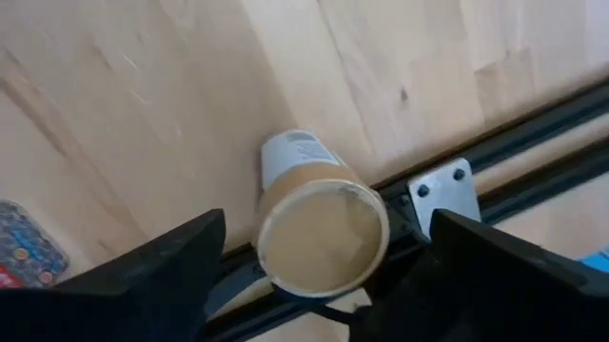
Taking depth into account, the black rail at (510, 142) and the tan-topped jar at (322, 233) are 19cm apart.
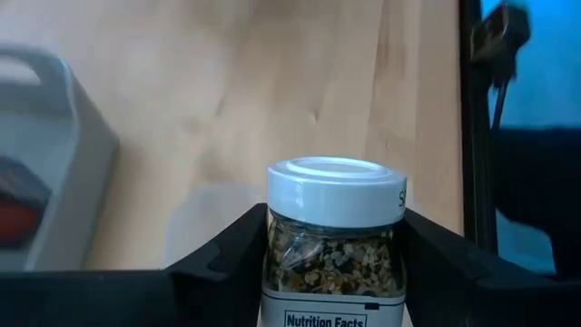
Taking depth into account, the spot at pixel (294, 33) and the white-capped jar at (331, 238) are 29cm apart.
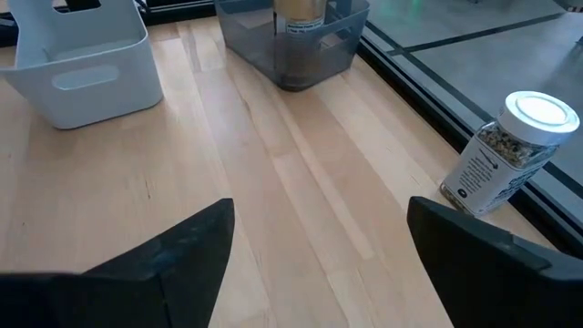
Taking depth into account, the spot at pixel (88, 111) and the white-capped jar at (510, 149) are 40cm apart.
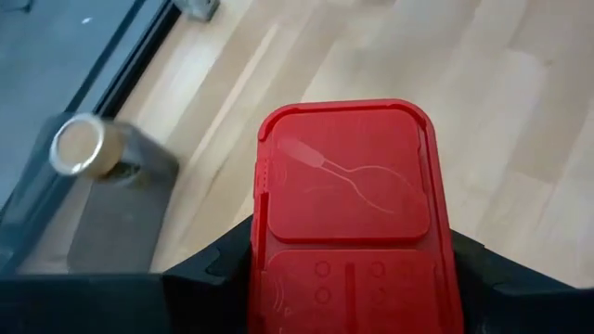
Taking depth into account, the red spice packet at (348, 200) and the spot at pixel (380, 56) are 34cm apart.
